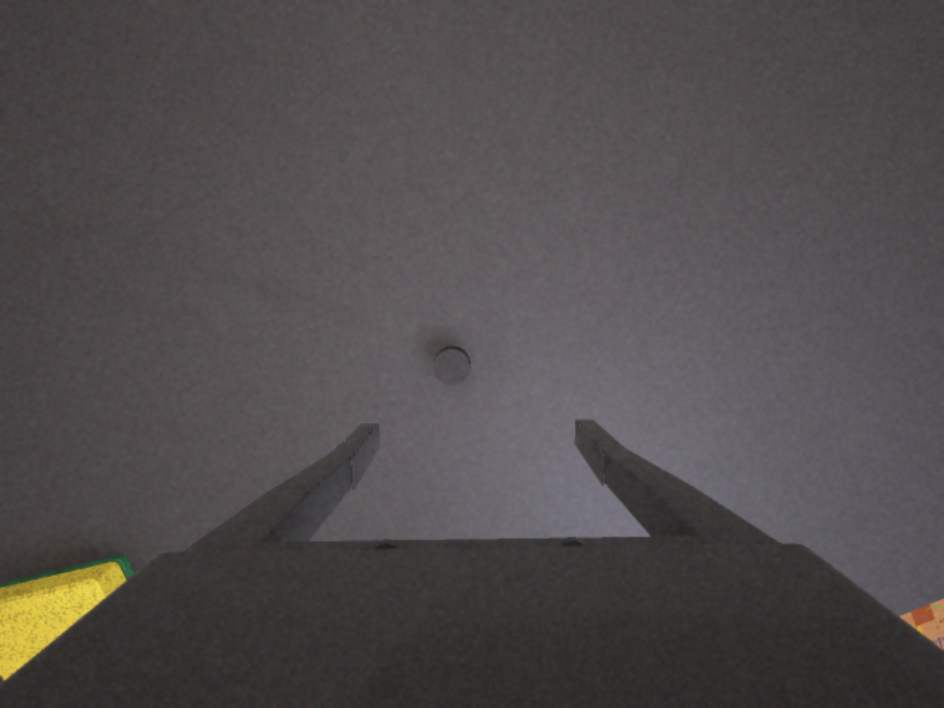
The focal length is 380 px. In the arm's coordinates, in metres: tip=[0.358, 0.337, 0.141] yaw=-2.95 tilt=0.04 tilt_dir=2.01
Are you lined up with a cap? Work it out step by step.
Cap: at (452, 365)
Going straight down, the gripper lands at: (474, 376)
Gap right in the image ≈ -0.014 m
Gap up in the image ≈ 0.011 m
Image right, in the arm's axes = (cos(yaw), sin(yaw)) = (cos(-2.95), sin(-2.95)) = (-0.982, -0.190)
Image up, in the arm's axes = (-sin(yaw), cos(yaw)) = (0.190, -0.982)
Move = gap right × image right + gap up × image up = -0.014 × (-0.982, -0.190) + 0.011 × (0.190, -0.982) = (0.016, -0.008) m
New position = tip + move = (0.358, 0.337) + (0.016, -0.008) = (0.374, 0.329) m
Distance to move = √(0.016² + (-0.008)²) = 0.018 m
Lined up (within 0.02 m)? 0.018 < 0.02, so yes
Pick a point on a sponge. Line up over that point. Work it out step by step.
Sponge: at (52, 606)
Going straight down, the gripper lands at: (474, 376)
Gap right in the image ≈ -0.291 m
Gap up in the image ≈ -0.149 m
Image right, in the arm's axes = (cos(yaw), sin(yaw)) = (cos(-2.95), sin(-2.95)) = (-0.982, -0.190)
Image up, in the arm's axes = (-sin(yaw), cos(yaw)) = (0.190, -0.982)
Move = gap right × image right + gap up × image up = -0.291 × (-0.982, -0.190) + (-0.149) × (0.190, -0.982) = (0.257, 0.202) m
New position = tip + move = (0.358, 0.337) + (0.257, 0.202) = (0.615, 0.539) m
Distance to move = √(0.257² + 0.202²) = 0.327 m
Lined up before moving (within 0.02 m)? 0.327 ≥ 0.02, so no
